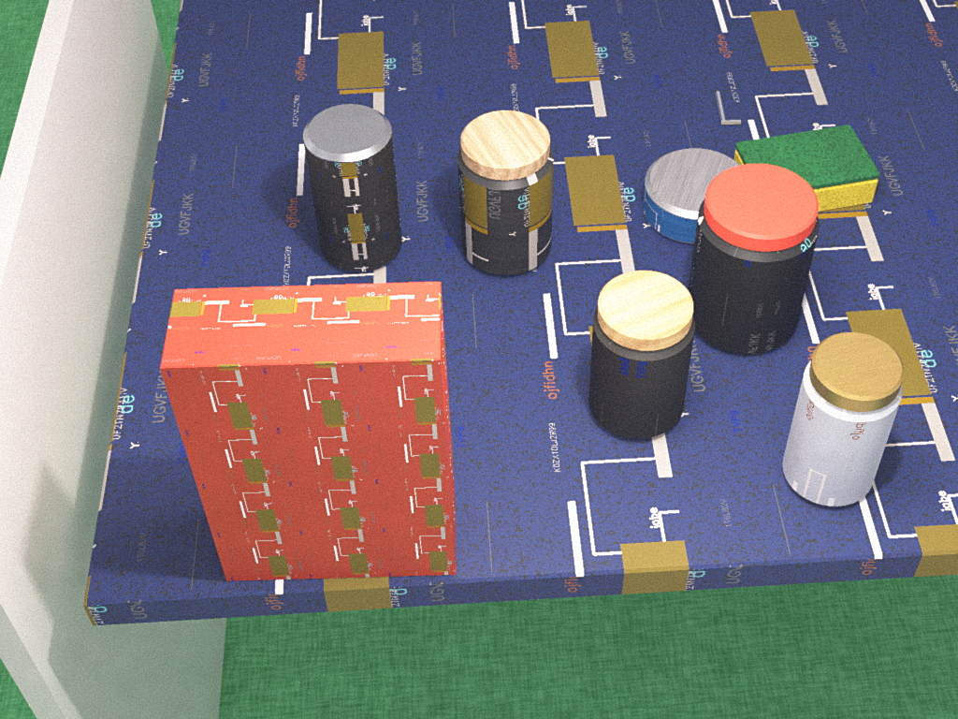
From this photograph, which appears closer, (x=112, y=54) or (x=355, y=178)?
(x=355, y=178)

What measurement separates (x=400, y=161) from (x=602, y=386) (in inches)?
13.23

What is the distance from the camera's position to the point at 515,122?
1.003 meters

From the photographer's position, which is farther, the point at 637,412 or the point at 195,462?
the point at 637,412

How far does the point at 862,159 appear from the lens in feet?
3.576

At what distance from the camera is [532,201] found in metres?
1.000

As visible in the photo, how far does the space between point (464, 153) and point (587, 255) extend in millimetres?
146

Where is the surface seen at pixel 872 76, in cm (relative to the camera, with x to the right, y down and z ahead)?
(35.7, -25.7, 121.3)

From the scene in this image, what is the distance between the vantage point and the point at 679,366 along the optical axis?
89.6cm

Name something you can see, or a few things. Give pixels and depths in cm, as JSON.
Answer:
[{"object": "hex key", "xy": [722, 114], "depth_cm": 117.6}, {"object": "can", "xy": [354, 186], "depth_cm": 99.1}]

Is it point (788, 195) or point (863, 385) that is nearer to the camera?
point (863, 385)

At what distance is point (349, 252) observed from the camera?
1.043 m

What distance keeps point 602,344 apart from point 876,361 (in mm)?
175

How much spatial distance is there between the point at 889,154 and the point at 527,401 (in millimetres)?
413

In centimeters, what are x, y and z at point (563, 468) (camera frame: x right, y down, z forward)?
(5.9, 7.6, 93.3)

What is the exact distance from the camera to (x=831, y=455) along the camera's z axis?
86.1 centimetres

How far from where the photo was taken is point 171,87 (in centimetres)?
122.8

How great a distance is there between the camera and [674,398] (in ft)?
3.021
